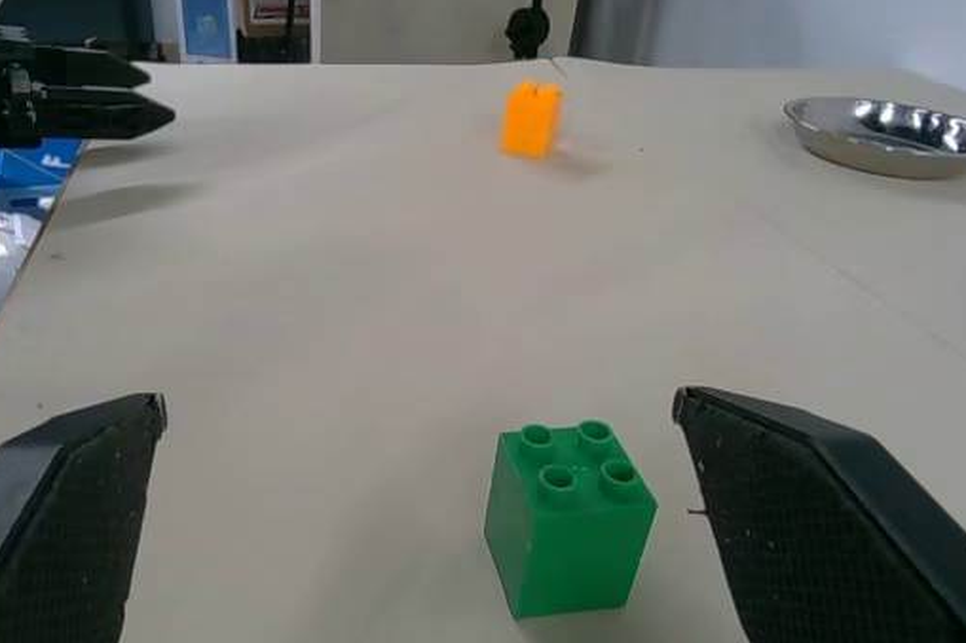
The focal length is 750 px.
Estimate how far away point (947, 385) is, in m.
0.29
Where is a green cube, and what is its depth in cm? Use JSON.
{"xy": [568, 518], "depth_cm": 17.8}
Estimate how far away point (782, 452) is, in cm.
7.8
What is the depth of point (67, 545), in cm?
7.1
